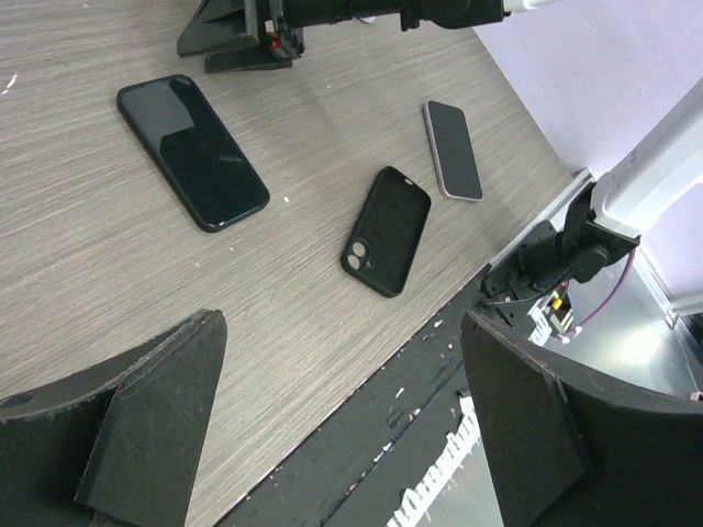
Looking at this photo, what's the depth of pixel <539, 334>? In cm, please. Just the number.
55.8
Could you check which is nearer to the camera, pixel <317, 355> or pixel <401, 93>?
pixel <317, 355>
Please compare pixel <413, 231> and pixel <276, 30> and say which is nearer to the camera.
pixel <276, 30>
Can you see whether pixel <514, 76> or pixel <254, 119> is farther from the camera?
pixel <514, 76>
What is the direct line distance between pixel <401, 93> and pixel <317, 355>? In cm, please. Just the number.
37.2
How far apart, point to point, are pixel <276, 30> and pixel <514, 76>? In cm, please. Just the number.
53.9
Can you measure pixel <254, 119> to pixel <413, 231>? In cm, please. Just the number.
21.2
